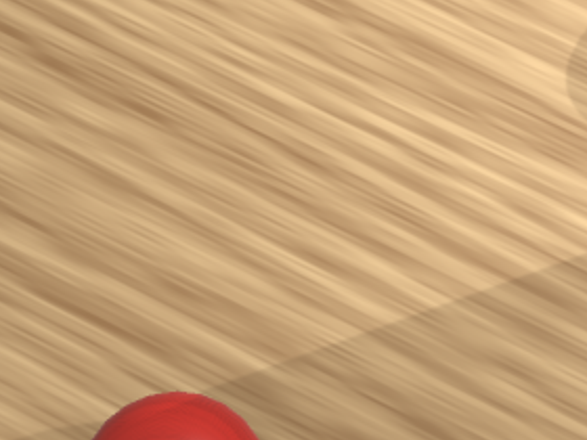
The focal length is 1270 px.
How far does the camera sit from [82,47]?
56.7 cm

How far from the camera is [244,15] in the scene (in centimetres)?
56.4

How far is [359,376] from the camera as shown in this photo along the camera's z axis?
0.544 m

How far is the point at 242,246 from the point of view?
0.553 m
